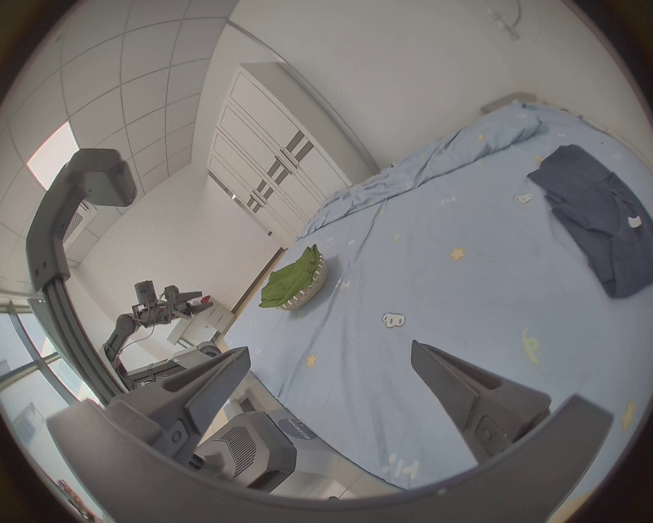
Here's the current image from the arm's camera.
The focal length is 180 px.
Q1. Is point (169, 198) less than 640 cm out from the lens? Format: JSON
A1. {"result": true}

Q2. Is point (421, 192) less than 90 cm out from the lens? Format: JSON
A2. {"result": true}

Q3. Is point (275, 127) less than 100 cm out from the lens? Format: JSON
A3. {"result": false}

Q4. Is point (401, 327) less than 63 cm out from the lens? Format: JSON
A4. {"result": true}

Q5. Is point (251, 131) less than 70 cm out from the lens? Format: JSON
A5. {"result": false}

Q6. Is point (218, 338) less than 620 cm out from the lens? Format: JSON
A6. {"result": true}

